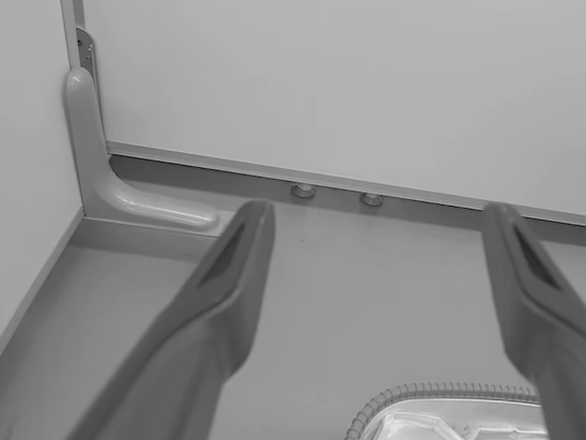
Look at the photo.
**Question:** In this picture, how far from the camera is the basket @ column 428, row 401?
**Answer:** Roughly 0.443 metres

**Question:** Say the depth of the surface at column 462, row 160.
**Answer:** Roughly 0.723 metres

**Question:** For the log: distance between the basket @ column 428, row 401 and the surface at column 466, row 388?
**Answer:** Roughly 0.035 metres

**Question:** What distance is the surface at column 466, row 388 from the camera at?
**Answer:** Roughly 0.442 metres

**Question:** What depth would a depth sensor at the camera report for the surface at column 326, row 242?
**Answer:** Roughly 0.775 metres

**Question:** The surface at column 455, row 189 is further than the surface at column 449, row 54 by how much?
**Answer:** Roughly 0.136 metres

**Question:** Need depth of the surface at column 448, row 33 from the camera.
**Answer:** Roughly 0.601 metres

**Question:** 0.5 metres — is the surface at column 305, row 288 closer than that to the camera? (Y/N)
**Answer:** N

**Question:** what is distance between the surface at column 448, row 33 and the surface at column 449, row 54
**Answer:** Roughly 0.028 metres

